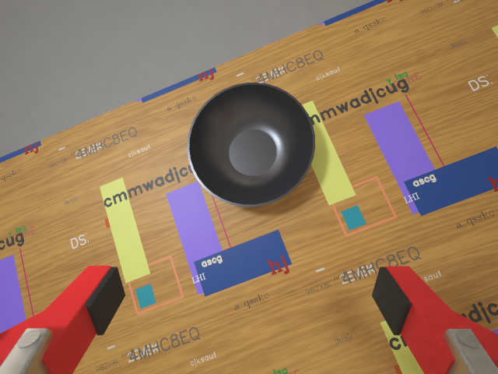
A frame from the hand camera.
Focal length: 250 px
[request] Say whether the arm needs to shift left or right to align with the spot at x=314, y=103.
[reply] Right
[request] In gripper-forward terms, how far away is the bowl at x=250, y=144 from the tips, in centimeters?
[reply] 29.4 cm
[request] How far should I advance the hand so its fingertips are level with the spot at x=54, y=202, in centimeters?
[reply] 28.1 cm
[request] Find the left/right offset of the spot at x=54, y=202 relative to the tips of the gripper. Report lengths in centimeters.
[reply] 31.4 cm to the left
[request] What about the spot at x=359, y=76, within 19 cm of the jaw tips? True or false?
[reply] False
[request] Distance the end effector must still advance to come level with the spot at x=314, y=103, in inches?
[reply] 12.7 in
